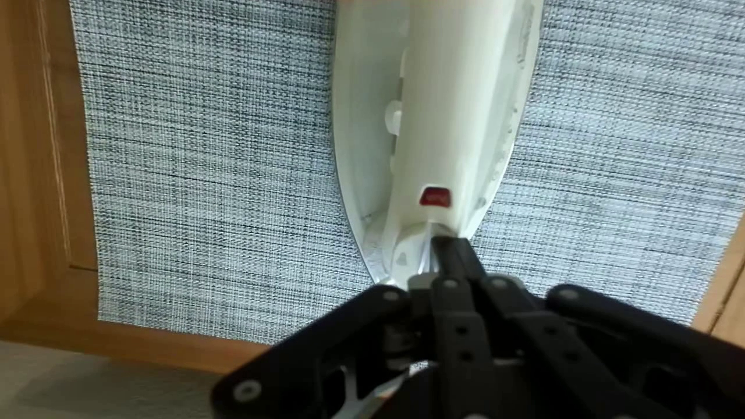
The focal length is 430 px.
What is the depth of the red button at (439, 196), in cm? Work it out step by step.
Actual size ≈ 1.1 cm
Edges: (421, 195), (450, 197)
Size in pixels = √((450 - 421)² + (197 - 195)²) = 29 px
Depth = focal length × actual size / size in pixels = 430 × 1.1 / 29 = 16.3 cm
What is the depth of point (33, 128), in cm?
29.1
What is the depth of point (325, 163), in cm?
28.7
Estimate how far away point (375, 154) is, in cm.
23.9
